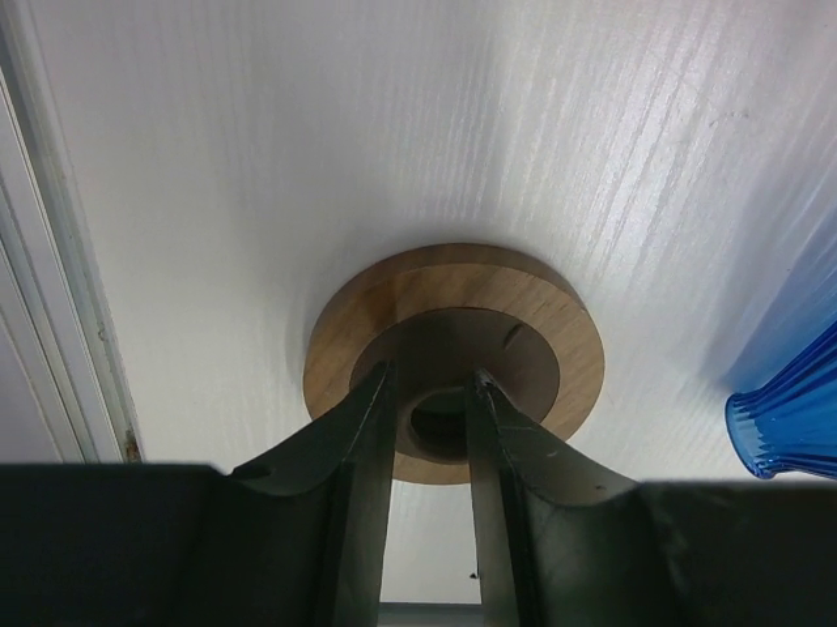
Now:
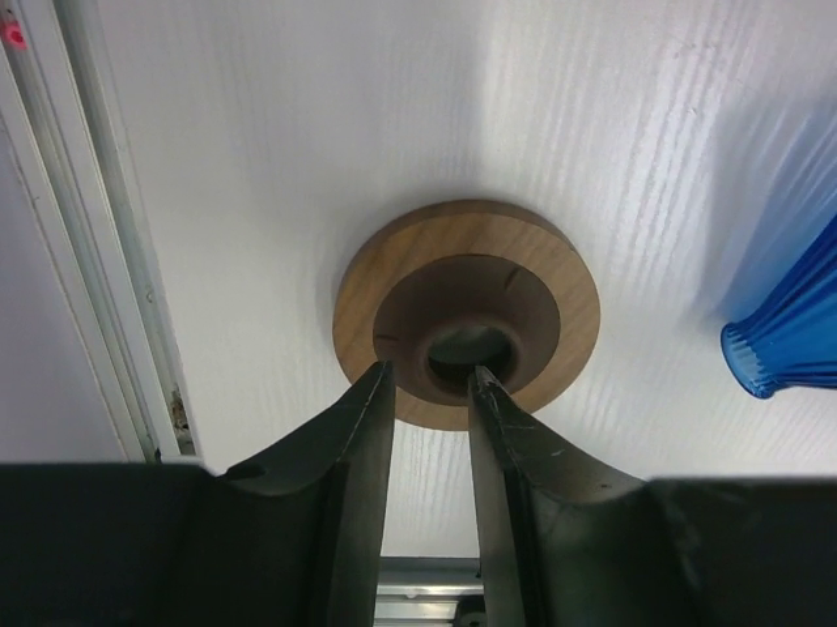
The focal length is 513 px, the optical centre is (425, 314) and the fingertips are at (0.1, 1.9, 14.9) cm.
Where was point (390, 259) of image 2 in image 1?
[377, 304]
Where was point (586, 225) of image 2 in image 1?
[599, 284]
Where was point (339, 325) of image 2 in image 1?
[311, 373]
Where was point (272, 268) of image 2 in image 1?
[242, 312]
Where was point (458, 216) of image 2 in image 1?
[459, 264]
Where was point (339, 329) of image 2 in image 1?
[311, 377]
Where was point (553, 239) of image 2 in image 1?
[563, 296]
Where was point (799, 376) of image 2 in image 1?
[802, 458]
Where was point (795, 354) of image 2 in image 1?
[801, 433]
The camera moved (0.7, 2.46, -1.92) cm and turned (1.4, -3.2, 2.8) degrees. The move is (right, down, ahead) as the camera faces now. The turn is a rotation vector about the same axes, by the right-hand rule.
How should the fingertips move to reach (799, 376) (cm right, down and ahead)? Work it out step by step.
In image 1: (802, 458)
Lens distortion: small
With the camera's turn undone = (802, 458) rotated by (-1.4, 3.2, -2.8) degrees = (858, 458)
Disparity in y = 458 - 376 = 82 px
Pixels from centre = 458 - 314 = 144 px
Depth = (focal length * move down - pixels from centre * move ahead) / disparity = (513 * 2.46 - 144 * (-1.92)) / 82 = (1261.98 - (-276.48)) / 82 = 1538.46 / 82 = 18.8 cm
Right of the camera: about 13.9 cm
Down from the camera: about 2.3 cm
From the fingertips = (right, down, depth) - fingertips = (13.9, 2.3, 18.8) - (0.1, 1.9, 14.9) = (13.8, 0.4, 3.9) cm
Between the fingers? no
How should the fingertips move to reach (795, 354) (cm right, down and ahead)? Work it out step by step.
In image 1: (801, 433)
Lens distortion: small
With the camera's turn undone = (801, 433) rotated by (-1.4, 3.2, -2.8) degrees = (855, 432)
Disparity in y = 432 - 354 = 78 px
Pixels from centre = 432 - 314 = 118 px
Depth = (focal length * move down - pixels from centre * move ahead) / disparity = (513 * 2.46 - 118 * (-1.92)) / 78 = (1261.98 - (-226.56)) / 78 = 1488.54 / 78 = 19.1 cm
Right of the camera: about 14.0 cm
Down from the camera: about 1.5 cm
From the fingertips = (right, down, depth) - fingertips = (14.0, 1.5, 19.1) - (0.1, 1.9, 14.9) = (13.9, -0.4, 4.2) cm
Between the fingers? no
